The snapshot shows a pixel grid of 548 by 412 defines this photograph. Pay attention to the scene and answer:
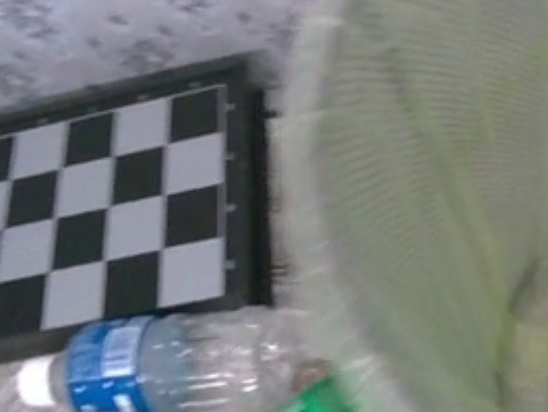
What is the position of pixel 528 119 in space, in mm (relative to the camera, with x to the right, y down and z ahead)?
(113, -39, 346)

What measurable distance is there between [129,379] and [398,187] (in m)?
0.250

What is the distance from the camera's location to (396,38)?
0.859 ft

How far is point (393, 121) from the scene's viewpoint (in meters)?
0.269

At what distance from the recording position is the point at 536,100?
340 millimetres

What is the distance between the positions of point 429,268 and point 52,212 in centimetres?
33.7

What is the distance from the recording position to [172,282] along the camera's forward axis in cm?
51.1

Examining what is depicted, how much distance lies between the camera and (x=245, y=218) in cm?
51.6

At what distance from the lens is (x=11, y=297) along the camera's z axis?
1.806ft

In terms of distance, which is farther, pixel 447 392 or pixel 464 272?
pixel 464 272

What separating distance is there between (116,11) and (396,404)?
0.457m

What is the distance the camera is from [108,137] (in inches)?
23.13

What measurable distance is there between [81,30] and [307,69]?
40.2cm

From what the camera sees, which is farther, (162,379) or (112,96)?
(112,96)

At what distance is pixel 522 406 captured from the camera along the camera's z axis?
0.429 metres

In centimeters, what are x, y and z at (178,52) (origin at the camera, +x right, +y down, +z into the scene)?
(-6.7, -11.2, 60.9)

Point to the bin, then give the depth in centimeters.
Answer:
(439,129), 30.5 centimeters

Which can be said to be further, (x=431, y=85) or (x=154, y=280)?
(x=154, y=280)
